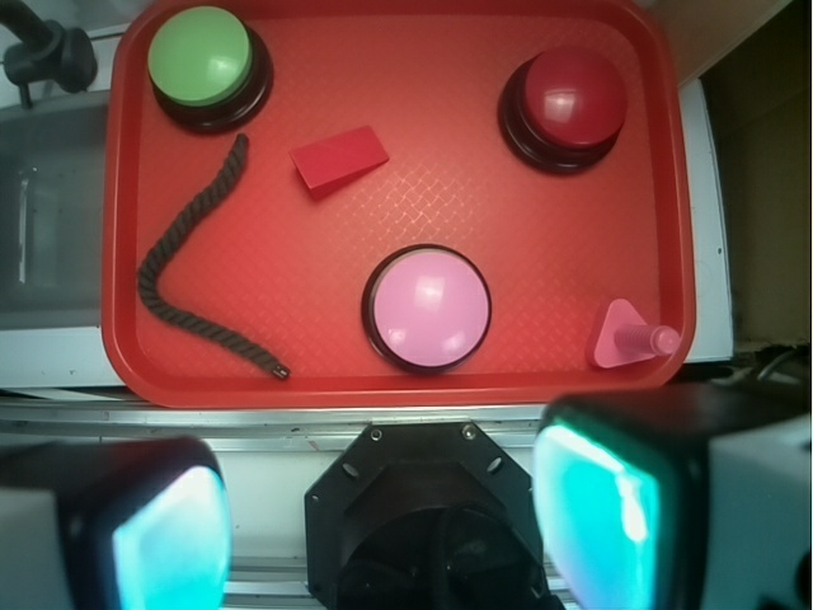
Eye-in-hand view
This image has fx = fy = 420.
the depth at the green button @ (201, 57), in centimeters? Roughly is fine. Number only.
26
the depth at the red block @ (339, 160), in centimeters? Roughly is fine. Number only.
28
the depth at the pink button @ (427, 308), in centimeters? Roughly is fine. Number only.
26
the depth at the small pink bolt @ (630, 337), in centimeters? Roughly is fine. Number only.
27
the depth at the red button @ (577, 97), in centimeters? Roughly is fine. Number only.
27
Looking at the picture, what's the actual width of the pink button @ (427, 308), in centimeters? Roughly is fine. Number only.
8
